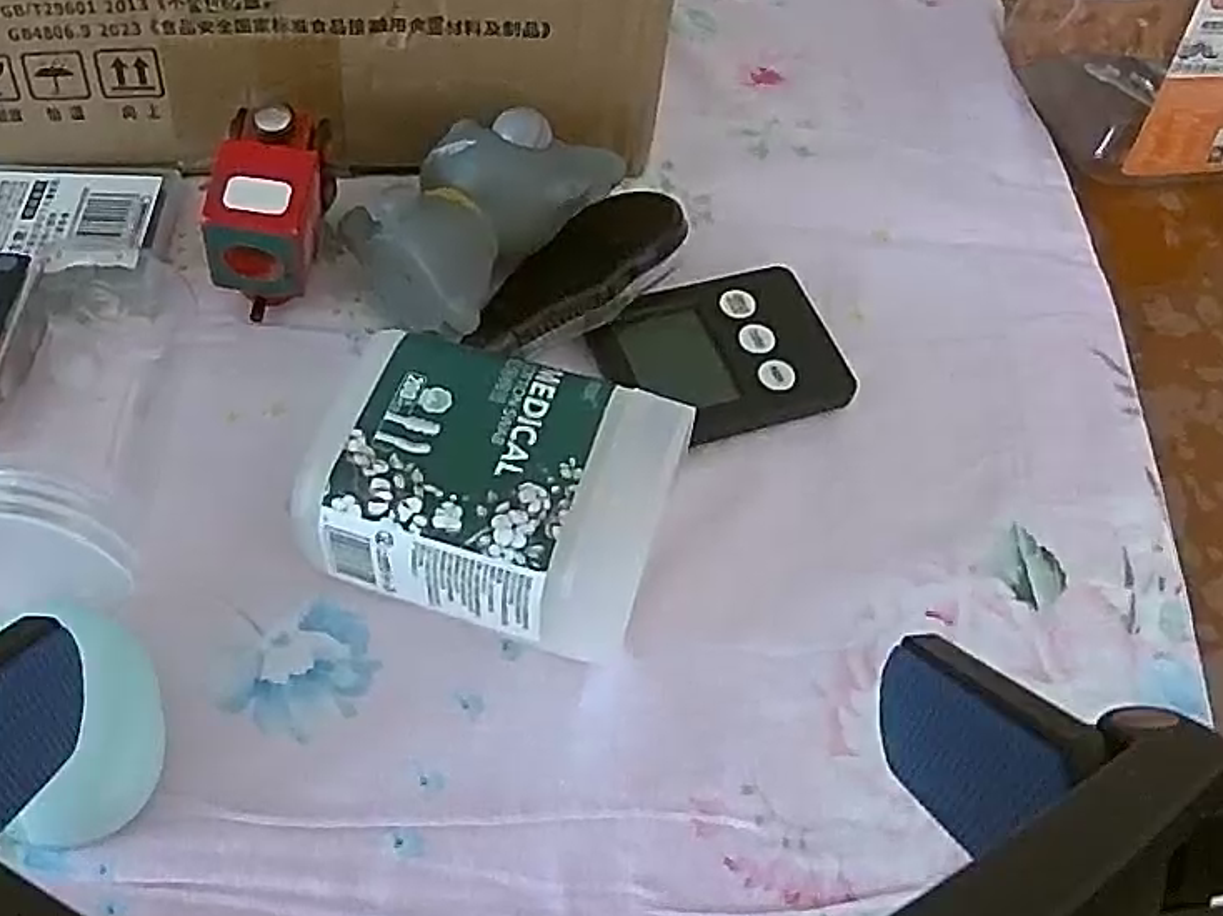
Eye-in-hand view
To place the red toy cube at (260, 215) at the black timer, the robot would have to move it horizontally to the right in the image.
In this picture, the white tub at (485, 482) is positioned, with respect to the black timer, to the left.
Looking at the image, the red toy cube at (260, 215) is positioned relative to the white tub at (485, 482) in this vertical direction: up.
